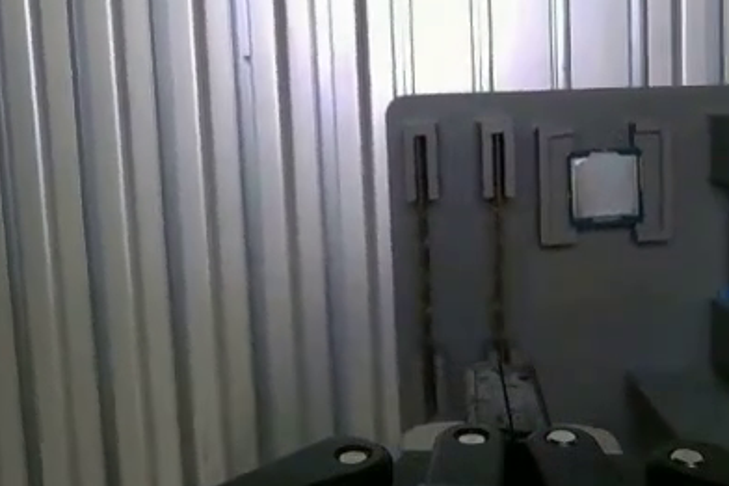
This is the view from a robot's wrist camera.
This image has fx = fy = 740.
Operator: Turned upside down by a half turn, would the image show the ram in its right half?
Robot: no
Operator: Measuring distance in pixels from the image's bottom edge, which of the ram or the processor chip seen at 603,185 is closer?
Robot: the ram
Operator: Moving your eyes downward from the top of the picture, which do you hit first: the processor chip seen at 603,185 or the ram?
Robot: the processor chip
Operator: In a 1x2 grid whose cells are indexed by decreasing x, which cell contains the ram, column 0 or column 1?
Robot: column 0
